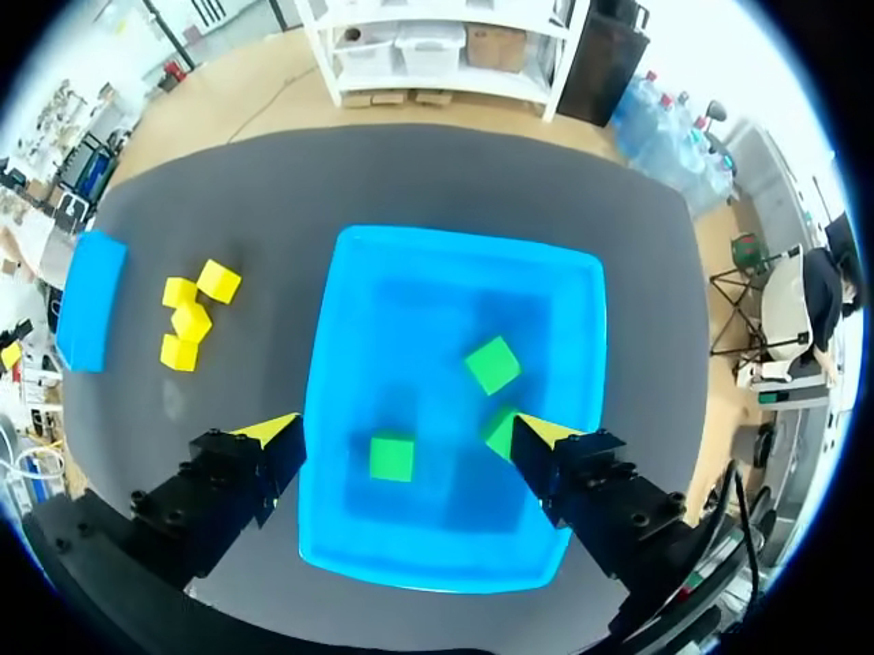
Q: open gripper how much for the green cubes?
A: I'd say 3.0 centimeters.
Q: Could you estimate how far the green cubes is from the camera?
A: The camera is 18.3 centimeters from the green cubes.
